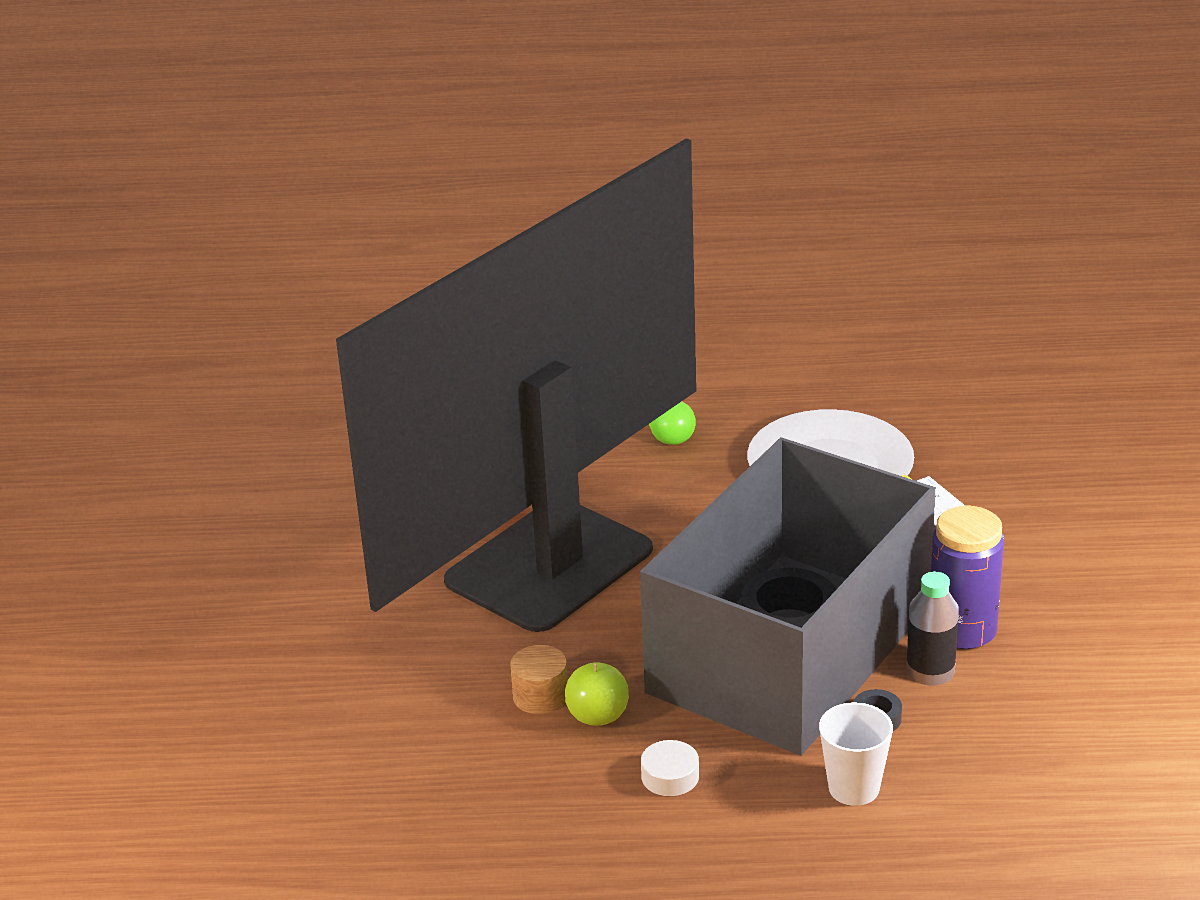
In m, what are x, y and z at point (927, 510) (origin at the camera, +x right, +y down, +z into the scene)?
(0.366, 0.068, 2.436)

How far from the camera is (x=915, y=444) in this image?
2.810m

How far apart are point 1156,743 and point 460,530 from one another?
2.610ft

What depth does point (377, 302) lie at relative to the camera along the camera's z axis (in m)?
3.173

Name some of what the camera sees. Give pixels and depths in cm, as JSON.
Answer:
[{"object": "cylinder", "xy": [539, 679], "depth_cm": 237.9}, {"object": "monitor", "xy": [523, 399], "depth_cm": 246.7}]

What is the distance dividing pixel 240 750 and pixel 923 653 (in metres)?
0.755

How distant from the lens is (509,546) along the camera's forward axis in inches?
104.21

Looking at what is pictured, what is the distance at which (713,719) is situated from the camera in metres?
2.382

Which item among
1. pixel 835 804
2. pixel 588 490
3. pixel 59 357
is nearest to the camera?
pixel 835 804

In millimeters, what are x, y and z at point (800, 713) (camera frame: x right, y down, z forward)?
(212, 278, 2297)

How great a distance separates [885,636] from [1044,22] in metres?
1.825

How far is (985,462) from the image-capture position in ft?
9.088

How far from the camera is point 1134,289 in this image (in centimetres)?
311.2

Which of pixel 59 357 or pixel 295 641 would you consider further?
pixel 59 357

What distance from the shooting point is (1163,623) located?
8.165 feet

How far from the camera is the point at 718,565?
2480 millimetres

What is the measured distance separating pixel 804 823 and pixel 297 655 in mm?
635

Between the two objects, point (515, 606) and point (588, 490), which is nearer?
point (515, 606)
